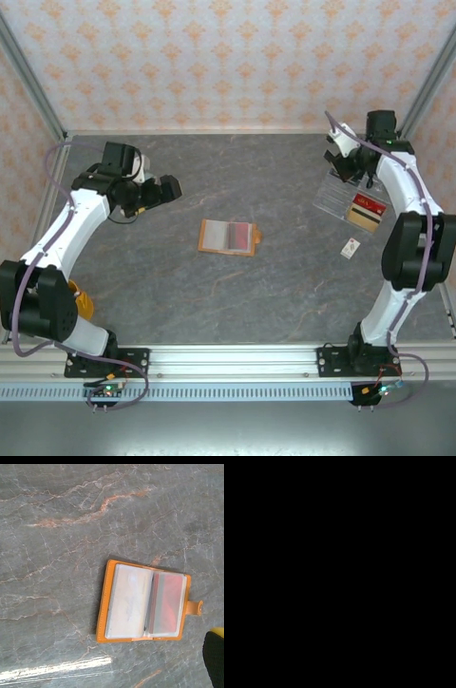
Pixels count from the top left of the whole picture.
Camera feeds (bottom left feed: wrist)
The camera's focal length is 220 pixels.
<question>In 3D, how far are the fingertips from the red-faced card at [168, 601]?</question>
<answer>24.8 cm</answer>
